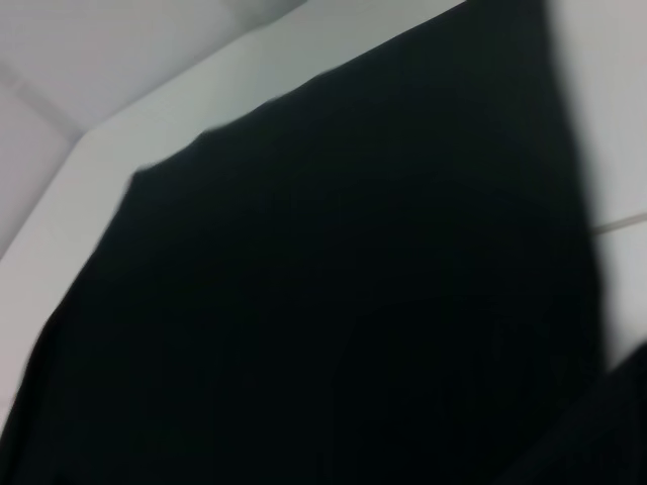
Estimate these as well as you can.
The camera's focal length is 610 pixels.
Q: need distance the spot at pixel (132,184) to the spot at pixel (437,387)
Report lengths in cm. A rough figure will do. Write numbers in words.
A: fifty-five centimetres
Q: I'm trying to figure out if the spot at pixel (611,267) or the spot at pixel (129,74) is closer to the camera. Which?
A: the spot at pixel (611,267)
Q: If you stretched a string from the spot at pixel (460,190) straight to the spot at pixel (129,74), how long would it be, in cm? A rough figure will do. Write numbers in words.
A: seventy-six centimetres
